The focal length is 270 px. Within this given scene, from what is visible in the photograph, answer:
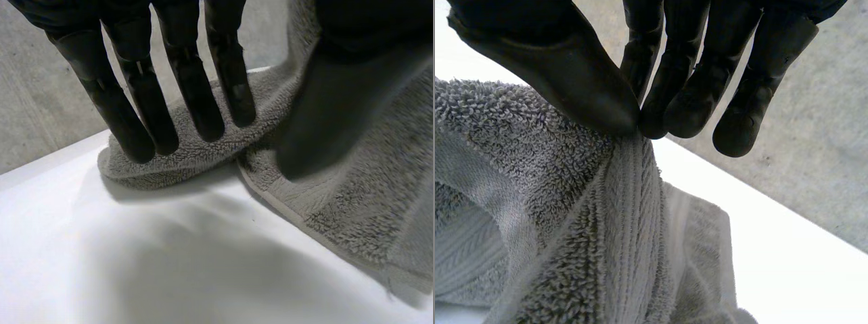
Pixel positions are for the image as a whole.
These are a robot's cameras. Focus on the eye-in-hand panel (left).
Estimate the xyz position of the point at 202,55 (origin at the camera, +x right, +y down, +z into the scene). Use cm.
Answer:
(-4.4, -33.2, 80.3)

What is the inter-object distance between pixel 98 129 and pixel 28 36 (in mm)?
223

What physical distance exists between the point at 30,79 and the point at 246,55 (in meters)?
0.654

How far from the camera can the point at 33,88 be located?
0.541 m

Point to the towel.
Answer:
(325,202)

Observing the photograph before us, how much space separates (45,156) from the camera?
555 mm

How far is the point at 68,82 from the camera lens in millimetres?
581

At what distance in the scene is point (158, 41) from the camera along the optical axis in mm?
705

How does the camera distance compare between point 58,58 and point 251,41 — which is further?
point 251,41

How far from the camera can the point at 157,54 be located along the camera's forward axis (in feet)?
2.328

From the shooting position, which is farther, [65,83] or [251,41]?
[251,41]

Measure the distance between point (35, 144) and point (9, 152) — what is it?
47 millimetres

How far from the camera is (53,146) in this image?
1.901 ft

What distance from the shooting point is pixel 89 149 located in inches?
20.78

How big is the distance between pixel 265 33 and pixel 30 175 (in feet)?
2.861

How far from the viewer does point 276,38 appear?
1020 millimetres

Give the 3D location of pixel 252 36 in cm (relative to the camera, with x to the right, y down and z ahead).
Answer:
(12.2, -44.9, 92.8)
